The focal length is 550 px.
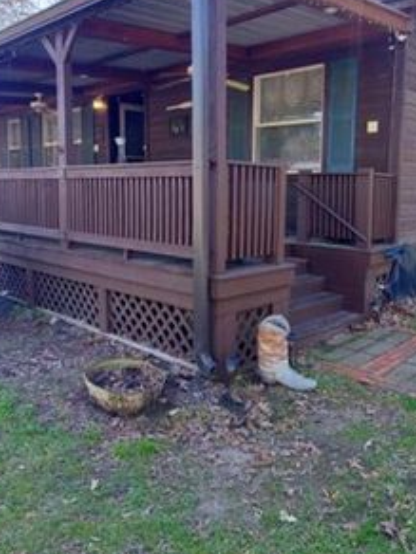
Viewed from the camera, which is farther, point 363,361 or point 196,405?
point 363,361

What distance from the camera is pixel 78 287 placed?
619cm

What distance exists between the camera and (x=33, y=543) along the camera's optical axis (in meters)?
2.70

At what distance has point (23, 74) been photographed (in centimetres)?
900

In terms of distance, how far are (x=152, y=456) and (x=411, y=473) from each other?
153 centimetres

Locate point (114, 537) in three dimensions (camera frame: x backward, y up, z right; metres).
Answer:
(-2.71, -1.23, -0.43)

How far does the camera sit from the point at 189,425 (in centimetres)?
377

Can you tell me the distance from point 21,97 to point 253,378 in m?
9.46

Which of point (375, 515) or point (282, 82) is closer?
point (375, 515)

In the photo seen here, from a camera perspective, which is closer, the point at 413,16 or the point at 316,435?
the point at 316,435

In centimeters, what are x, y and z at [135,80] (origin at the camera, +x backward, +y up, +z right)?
(-963, 351, -125)

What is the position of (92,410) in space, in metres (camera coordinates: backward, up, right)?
(-4.02, -0.94, -0.81)

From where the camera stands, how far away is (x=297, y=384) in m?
4.32

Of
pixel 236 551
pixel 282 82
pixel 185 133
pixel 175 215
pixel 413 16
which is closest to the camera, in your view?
pixel 236 551

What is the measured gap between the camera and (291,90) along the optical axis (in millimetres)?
7496

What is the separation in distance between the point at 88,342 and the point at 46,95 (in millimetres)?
7439

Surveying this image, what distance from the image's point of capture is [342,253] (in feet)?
20.2

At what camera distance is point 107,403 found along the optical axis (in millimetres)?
3910

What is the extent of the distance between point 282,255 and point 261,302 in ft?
1.59

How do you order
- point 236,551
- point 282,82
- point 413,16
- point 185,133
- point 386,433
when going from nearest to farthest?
point 236,551 < point 386,433 < point 413,16 < point 282,82 < point 185,133

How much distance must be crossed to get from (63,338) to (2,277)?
8.19ft

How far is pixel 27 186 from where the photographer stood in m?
6.84

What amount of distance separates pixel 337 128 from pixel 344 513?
17.4ft
